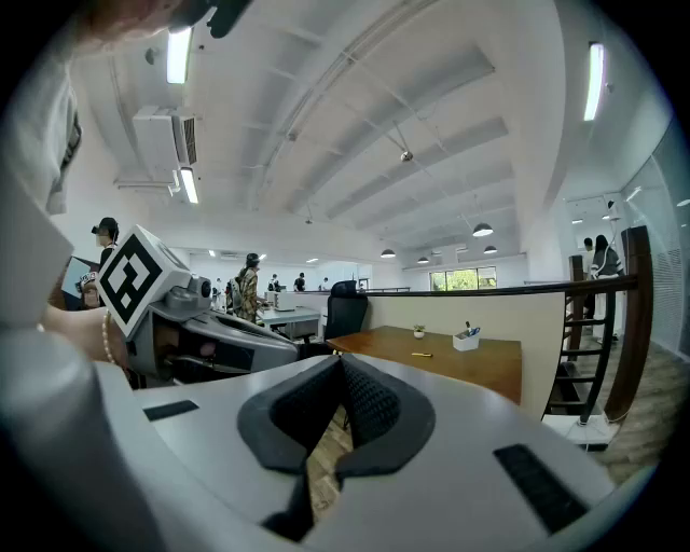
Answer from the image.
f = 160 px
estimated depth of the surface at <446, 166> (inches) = 115.1
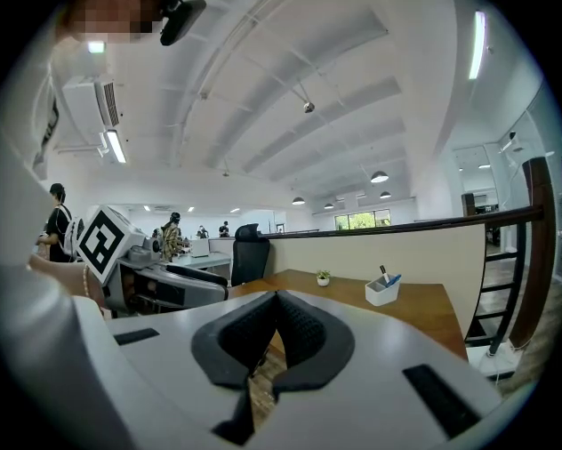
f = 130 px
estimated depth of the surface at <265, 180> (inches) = 218.7
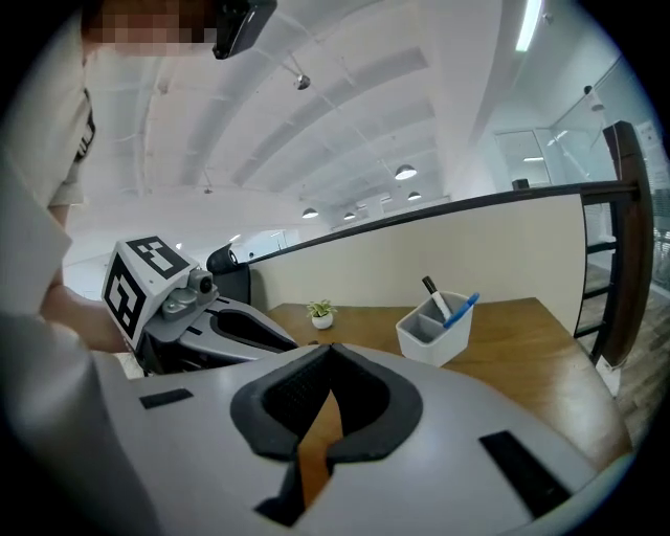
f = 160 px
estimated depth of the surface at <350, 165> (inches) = 175.4
